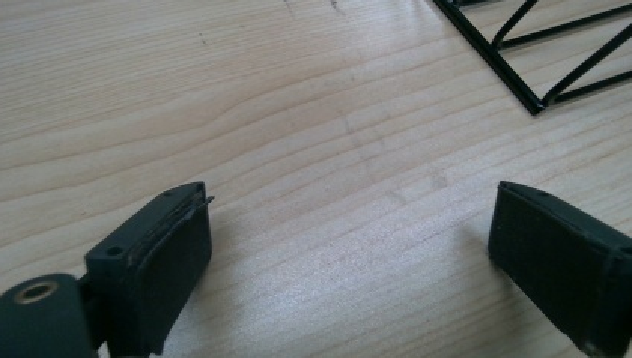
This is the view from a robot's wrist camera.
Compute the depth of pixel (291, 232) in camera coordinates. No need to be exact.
Its depth is about 11 cm.
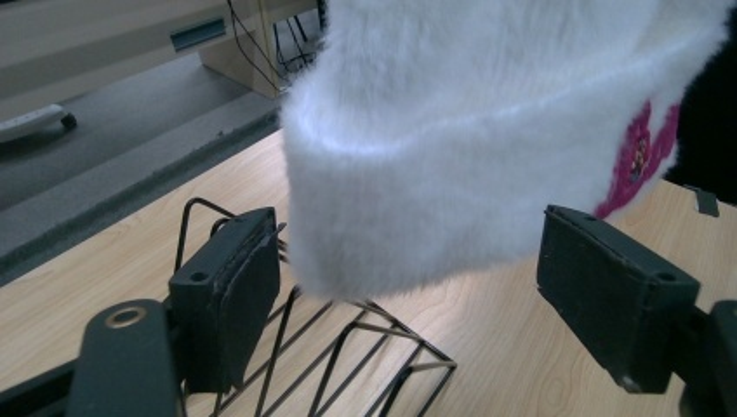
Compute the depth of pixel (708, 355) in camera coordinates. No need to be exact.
Its depth is about 6 cm.
